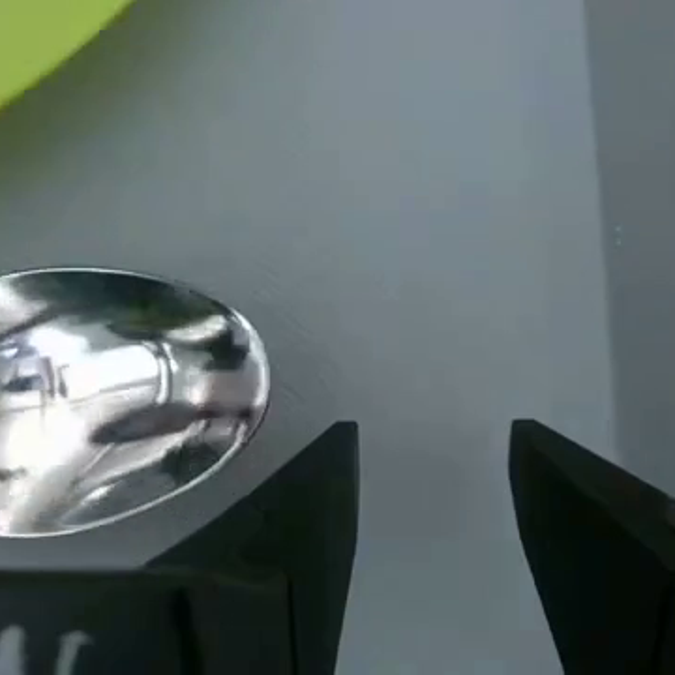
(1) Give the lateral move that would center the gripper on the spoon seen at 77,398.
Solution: Best guess: 2 inches left.
